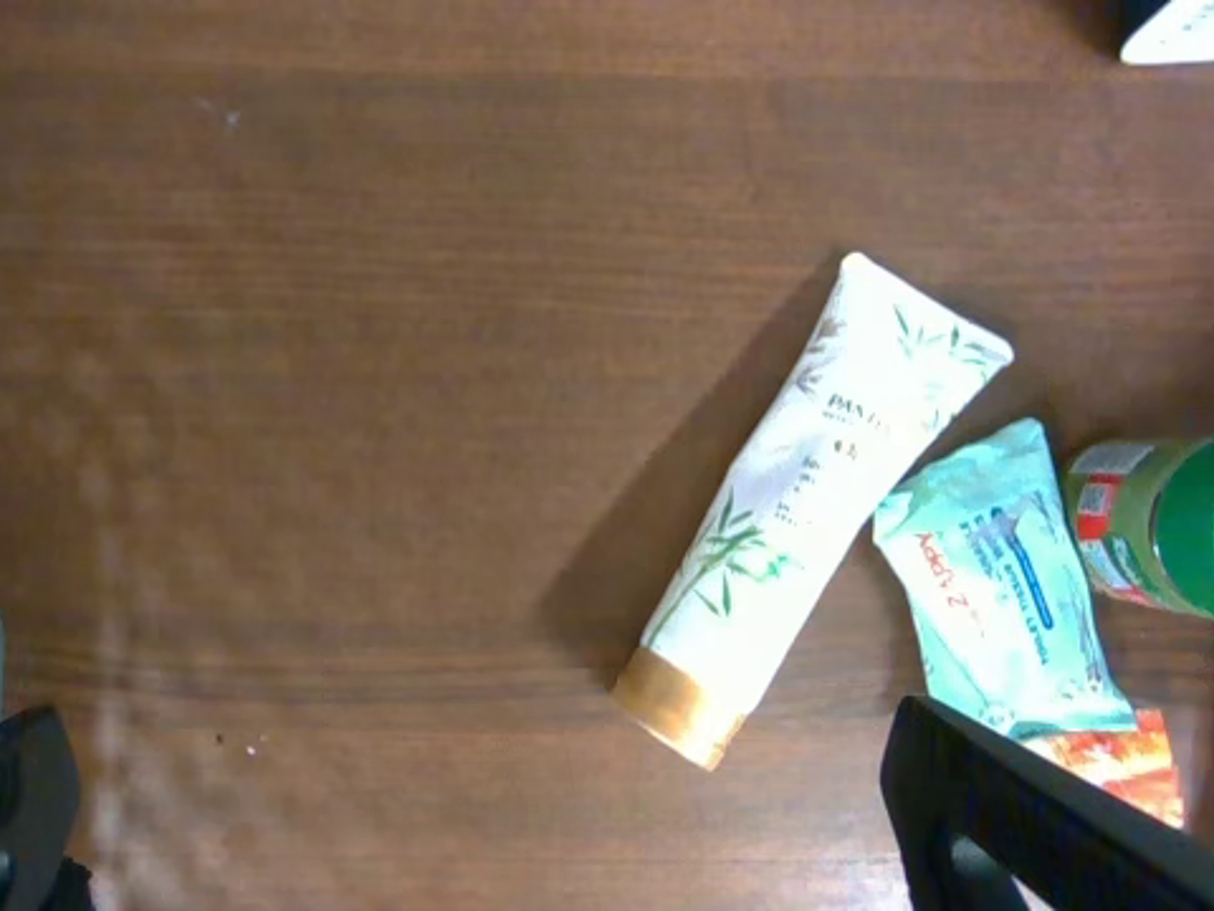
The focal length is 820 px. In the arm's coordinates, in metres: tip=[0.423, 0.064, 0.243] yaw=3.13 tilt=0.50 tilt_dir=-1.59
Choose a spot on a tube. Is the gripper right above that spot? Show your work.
Tube: pixel (896, 365)
Where the gripper would land: (481, 562)
Error right in the picture ≈ 0.165 m
Error up in the picture ≈ 0.081 m
Picture right, in the arm's axes = (cos(yaw), sin(yaw)) = (cos(3.13), sin(3.13)) = (-1.000, 0.012)
Picture up, in the arm's axes = (-sin(yaw), cos(yaw)) = (-0.012, -1.000)
Move = error right × picture right + error up × picture up = 0.165 × (-1.000, 0.012) + 0.081 × (-0.012, -1.000) = (-0.166, -0.079) m
Target = tip + move = (0.423, 0.064) + (-0.166, -0.079) = (0.257, -0.015) m
Distance to move = √((-0.166)² + (-0.079)²) = 0.184 m
Lined up (within 0.02 m)? 0.184 ≥ 0.02, so no
